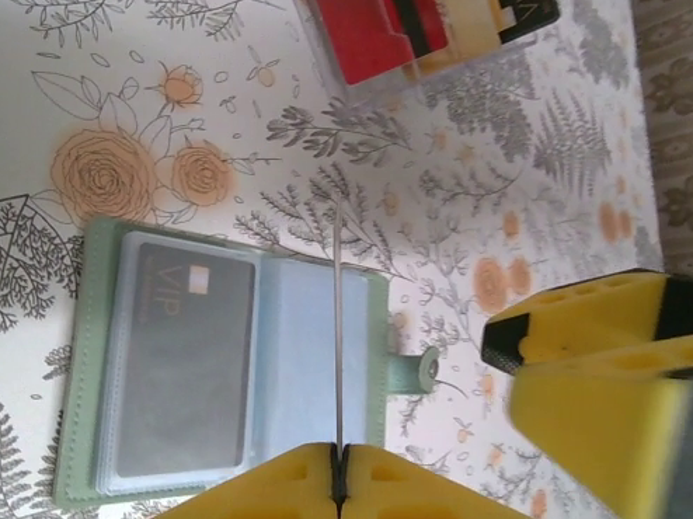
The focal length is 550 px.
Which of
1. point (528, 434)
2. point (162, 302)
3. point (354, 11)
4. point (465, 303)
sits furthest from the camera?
point (465, 303)

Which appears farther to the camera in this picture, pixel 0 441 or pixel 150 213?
pixel 150 213

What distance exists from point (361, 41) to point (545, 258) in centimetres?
23.8

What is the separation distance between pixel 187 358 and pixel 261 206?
0.081m

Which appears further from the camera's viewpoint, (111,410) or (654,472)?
(111,410)

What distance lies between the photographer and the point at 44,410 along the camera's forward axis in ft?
0.602

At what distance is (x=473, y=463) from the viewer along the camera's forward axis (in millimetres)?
343

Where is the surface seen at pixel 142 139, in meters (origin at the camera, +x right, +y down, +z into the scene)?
(-0.083, -0.049, 0.220)

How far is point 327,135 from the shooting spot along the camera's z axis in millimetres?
291

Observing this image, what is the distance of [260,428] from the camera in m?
0.231

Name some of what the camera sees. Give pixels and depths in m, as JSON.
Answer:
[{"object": "grey credit card", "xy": [185, 354], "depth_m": 0.212}, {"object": "light blue panel", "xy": [306, 356], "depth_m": 0.253}]

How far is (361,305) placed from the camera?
0.285 m

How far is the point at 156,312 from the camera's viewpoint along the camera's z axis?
0.205 metres

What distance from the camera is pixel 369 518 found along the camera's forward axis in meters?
0.067

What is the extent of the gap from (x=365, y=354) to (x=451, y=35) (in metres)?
0.173

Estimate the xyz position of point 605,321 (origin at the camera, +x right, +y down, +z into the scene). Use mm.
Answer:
(88, 21, 189)

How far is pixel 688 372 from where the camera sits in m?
0.112
